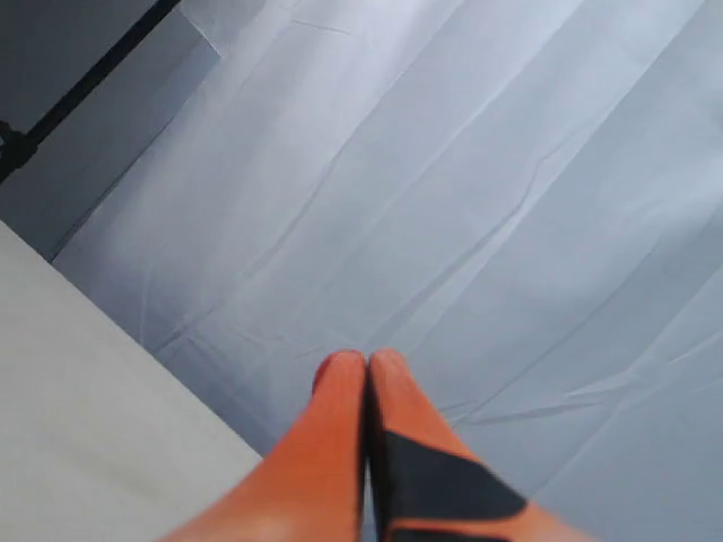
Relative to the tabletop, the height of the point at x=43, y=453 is 0.0 in.
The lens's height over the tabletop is 11.9 in.
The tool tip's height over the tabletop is 10.9 in.
